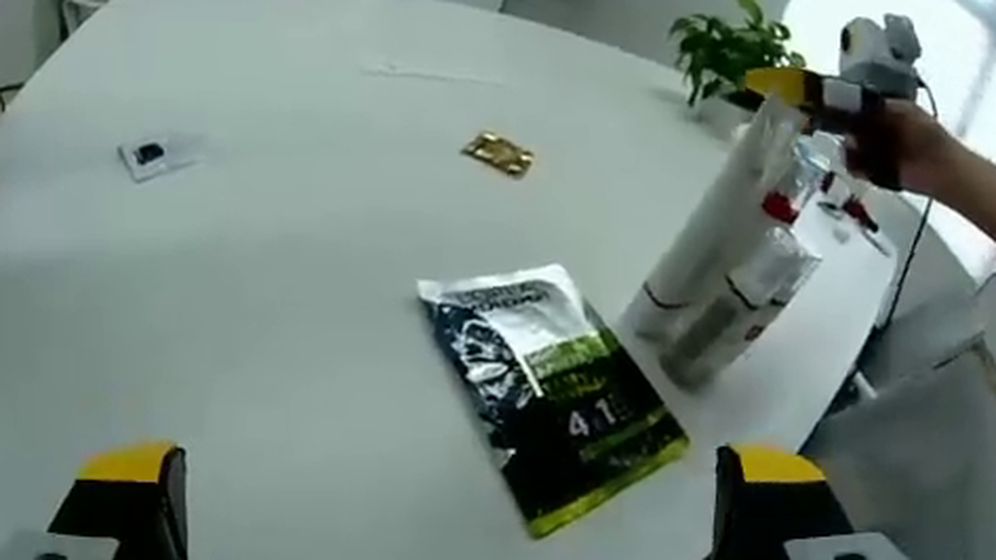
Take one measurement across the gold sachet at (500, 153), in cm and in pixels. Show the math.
Real span ≈ 6.4 cm
Edge pixels: (472, 139), (528, 168)
Span in the image = sqrt((528 - 472)^2 + (168 - 139)^2) = 63 px
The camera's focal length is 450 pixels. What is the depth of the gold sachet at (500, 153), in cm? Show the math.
Depth = focal length * real span / span in the image = 450 * 6.4 / 63 = 45.7 cm
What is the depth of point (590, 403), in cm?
23.7
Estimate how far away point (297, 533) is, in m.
0.151
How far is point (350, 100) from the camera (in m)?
0.447
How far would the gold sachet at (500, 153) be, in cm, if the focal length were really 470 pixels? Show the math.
Depth = focal length * real span / span in the image = 470 * 6.4 / 63 = 47.7 cm
